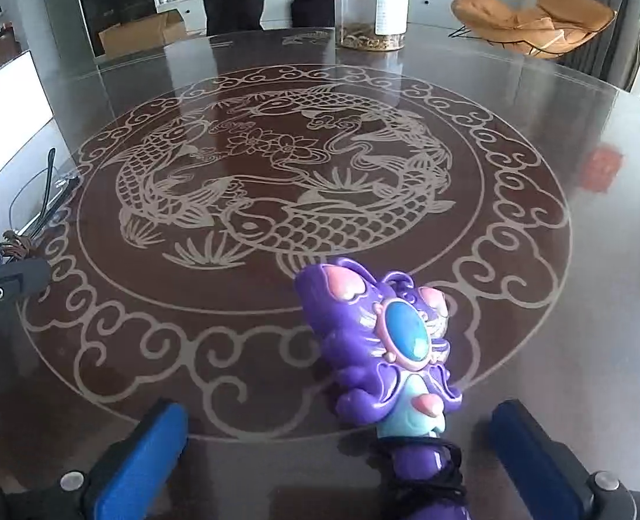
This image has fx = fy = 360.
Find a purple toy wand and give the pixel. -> (x=398, y=384)
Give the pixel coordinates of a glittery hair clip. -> Glittery hair clip not found
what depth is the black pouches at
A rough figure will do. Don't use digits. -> Not in the image
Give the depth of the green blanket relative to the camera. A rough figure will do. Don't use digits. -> Can't see any green blanket
